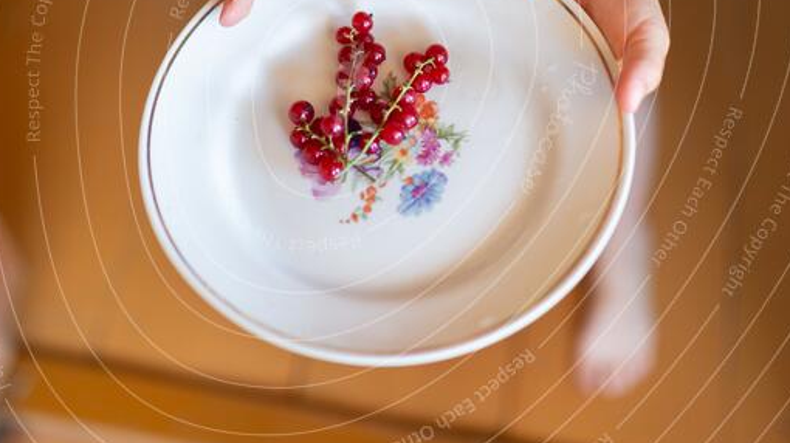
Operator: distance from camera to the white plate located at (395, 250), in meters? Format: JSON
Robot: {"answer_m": 0.575}
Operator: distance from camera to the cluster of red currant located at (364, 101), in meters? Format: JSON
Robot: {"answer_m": 0.592}
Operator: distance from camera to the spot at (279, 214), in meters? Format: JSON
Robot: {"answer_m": 0.585}
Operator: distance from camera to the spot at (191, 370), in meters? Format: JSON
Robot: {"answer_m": 0.622}
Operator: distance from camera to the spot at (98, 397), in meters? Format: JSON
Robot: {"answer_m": 0.623}
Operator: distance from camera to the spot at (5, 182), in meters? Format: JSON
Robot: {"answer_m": 0.642}
